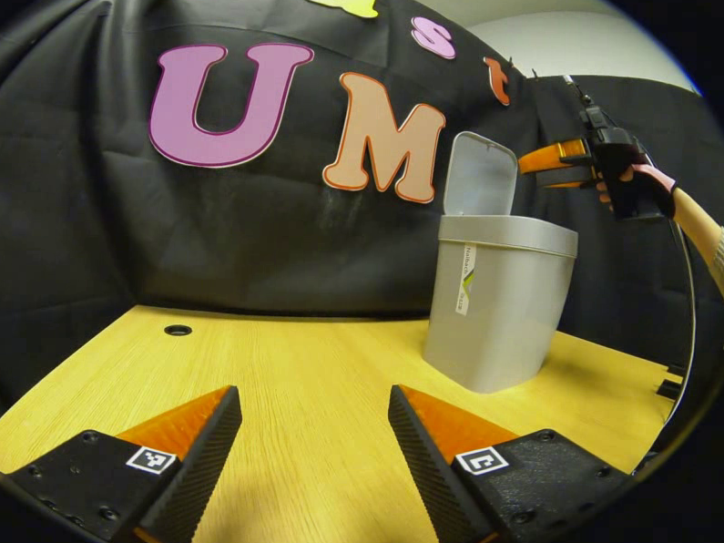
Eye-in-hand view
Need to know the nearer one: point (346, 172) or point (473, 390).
point (473, 390)

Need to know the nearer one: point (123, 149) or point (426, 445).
point (426, 445)

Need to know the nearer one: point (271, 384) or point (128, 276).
point (271, 384)

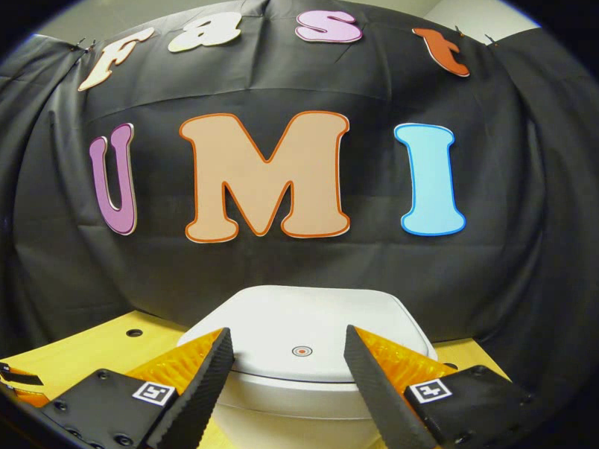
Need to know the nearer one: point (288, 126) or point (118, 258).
point (288, 126)

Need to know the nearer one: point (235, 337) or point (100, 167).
point (235, 337)

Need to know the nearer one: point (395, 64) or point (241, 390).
point (241, 390)

